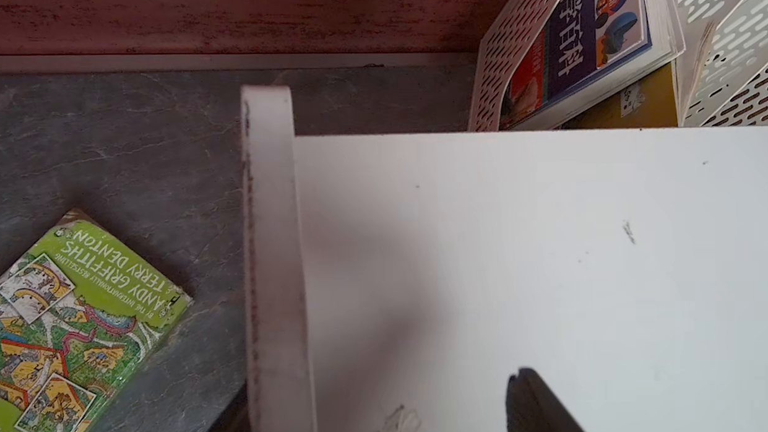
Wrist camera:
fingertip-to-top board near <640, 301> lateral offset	0.08 metres right.
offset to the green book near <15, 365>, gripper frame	0.30 metres left; 0.20 metres down; 0.16 metres forward.
